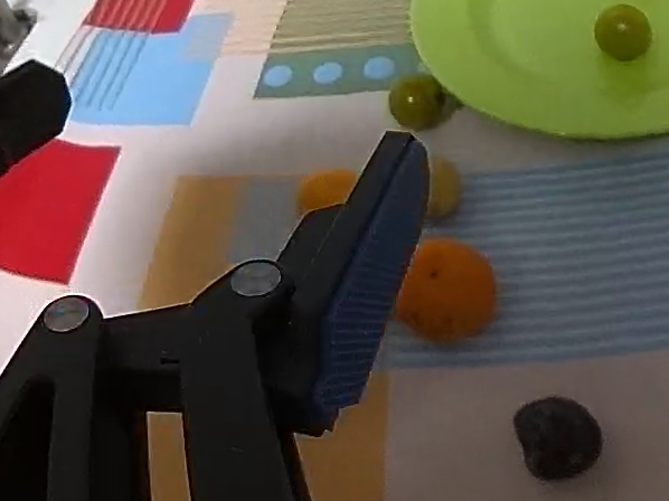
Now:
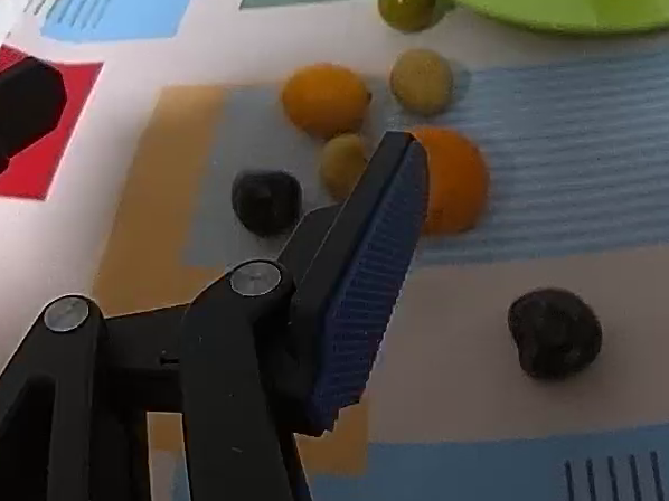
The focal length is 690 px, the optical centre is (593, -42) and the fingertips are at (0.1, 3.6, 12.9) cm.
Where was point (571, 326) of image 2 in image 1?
[574, 433]
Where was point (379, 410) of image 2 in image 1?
out of view
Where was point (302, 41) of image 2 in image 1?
[314, 136]
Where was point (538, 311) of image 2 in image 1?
[542, 419]
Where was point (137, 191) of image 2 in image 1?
[157, 281]
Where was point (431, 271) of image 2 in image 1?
[442, 371]
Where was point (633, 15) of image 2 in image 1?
[640, 118]
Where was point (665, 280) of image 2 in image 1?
[664, 390]
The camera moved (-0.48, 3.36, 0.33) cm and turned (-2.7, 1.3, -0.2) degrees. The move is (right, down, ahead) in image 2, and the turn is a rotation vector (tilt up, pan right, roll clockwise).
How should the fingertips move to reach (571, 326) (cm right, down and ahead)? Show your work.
In image 1: (574, 433)
Lens distortion: too large to triangulate
Depth ≈ 18.8 cm
Right of the camera ≈ -0.7 cm
Down from the camera ≈ 11.2 cm
Offset = (right, down, depth) − fingertips = (-0.7, 11.2, 18.8) − (0.1, 3.6, 12.9) = (-0.8, 7.6, 5.9) cm
Between the fingers? no
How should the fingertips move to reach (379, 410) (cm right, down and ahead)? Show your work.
In image 1: out of view, so can't triangulate
Depth ≈ 18.2 cm
Right of the camera ≈ -7.0 cm
Down from the camera ≈ 14.8 cm
Offset = (right, down, depth) − fingertips = (-7.0, 14.8, 18.2) − (0.1, 3.6, 12.9) = (-7.1, 11.2, 5.3) cm
Between the fingers? no
